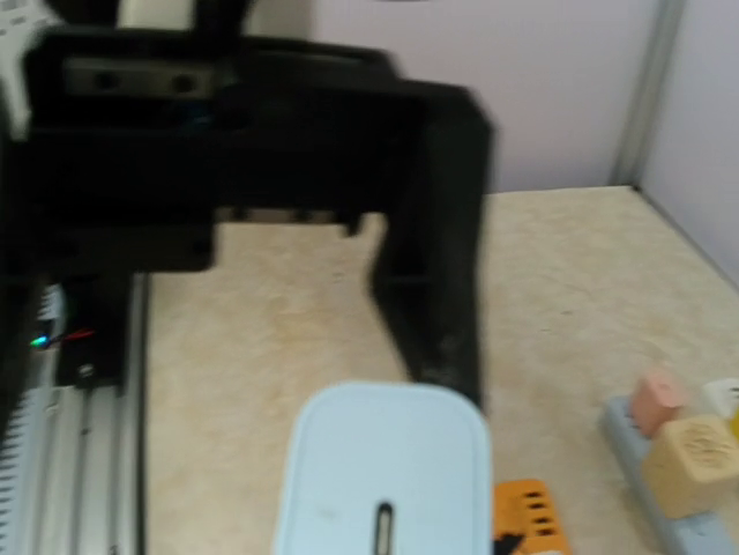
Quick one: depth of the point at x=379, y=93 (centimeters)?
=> 14.1 centimeters
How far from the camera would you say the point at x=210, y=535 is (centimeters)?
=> 41.2 centimeters
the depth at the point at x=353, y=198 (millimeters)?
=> 176 millimeters
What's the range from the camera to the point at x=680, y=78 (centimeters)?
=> 77.2 centimeters
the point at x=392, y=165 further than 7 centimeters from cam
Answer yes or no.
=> yes
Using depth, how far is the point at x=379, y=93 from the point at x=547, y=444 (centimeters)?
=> 43.2 centimeters
